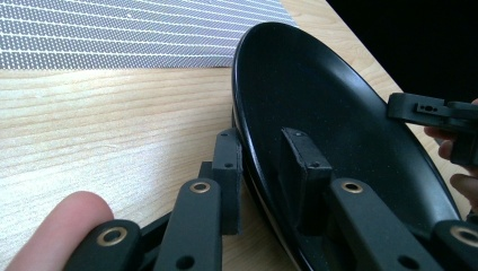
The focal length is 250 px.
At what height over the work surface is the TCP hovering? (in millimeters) around 52 millimetres
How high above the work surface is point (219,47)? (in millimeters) around 0 millimetres
